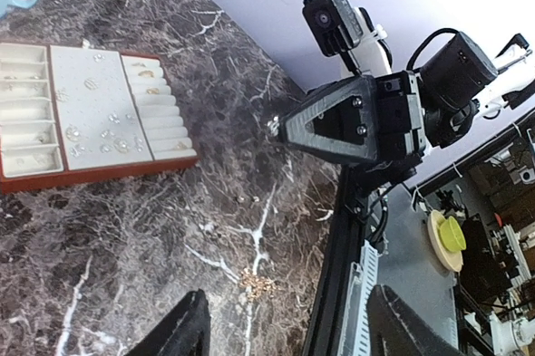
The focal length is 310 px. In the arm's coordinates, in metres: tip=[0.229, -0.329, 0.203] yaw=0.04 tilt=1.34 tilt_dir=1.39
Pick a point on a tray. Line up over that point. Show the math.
Tray: at (91, 178)
Spot straight below the gripper: (124, 343)
Offset right in the image ~ -0.073 m
Offset up in the image ~ 0.127 m
Image right, in the arm's axes = (cos(yaw), sin(yaw)) = (cos(0.04), sin(0.04)) = (0.999, 0.040)
Image up, in the arm's axes = (-sin(yaw), cos(yaw)) = (-0.040, 0.999)
Move = offset right * image right + offset up * image up = -0.073 * (0.999, 0.040) + 0.127 * (-0.040, 0.999) = (-0.078, 0.124) m
Goal = tip + move = (0.229, -0.329) + (-0.078, 0.124) = (0.151, -0.205) m
Distance to move = sqrt((-0.078)**2 + 0.124**2) = 0.146 m
Lined up before moving (within 0.02 m)? 0.146 >= 0.02, so no
